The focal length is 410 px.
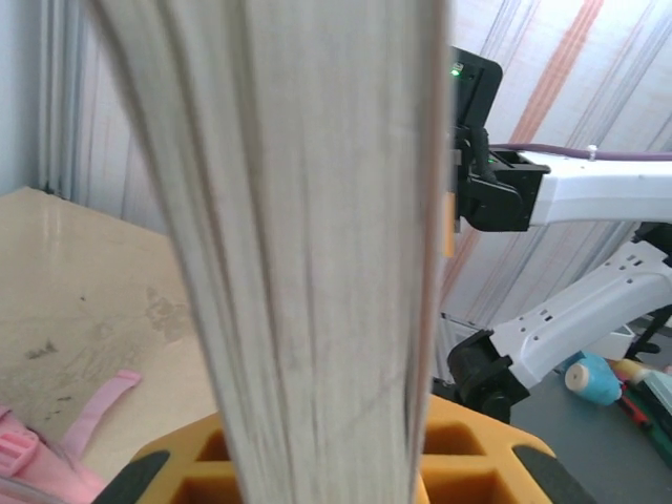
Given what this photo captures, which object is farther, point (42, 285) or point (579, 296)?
point (42, 285)

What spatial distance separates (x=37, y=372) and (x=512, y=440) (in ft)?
1.67

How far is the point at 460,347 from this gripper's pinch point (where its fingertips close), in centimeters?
45.2

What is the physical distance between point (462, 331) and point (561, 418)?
0.21 m

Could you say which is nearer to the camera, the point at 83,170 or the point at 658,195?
the point at 658,195

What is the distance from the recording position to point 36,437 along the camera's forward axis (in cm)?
34.1

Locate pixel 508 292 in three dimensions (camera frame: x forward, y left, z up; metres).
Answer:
(0.790, -0.343, -0.083)

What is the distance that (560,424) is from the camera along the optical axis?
637 millimetres

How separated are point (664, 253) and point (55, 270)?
735 mm

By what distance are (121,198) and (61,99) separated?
19.6 centimetres

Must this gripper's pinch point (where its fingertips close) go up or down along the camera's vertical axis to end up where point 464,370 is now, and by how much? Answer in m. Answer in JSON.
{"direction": "down", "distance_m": 0.108}

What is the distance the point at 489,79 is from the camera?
12.29 inches

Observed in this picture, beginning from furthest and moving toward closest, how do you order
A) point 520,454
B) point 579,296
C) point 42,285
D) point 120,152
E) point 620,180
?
point 120,152
point 42,285
point 579,296
point 620,180
point 520,454

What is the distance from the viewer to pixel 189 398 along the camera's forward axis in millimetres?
465

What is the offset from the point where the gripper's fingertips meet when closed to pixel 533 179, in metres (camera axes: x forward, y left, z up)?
(0.246, -0.168, 0.093)

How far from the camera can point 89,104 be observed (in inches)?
28.30

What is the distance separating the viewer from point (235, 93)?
0.147 feet

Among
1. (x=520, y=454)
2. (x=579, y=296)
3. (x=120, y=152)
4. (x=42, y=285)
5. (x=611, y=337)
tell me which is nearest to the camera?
(x=520, y=454)

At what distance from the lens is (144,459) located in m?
0.06

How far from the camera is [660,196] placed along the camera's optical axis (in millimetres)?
367

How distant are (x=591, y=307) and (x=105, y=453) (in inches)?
19.83

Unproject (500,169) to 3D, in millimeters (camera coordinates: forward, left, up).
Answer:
(334, -138, 65)

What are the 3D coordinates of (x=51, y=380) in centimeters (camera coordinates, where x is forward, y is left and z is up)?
(42.7, 29.5, -13.8)

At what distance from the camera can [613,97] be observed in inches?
25.11

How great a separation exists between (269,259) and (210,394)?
48.3 centimetres

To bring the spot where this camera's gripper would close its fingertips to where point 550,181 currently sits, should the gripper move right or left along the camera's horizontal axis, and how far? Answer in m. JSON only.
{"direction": "right", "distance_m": 0.184}

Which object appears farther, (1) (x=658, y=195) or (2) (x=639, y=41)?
(2) (x=639, y=41)
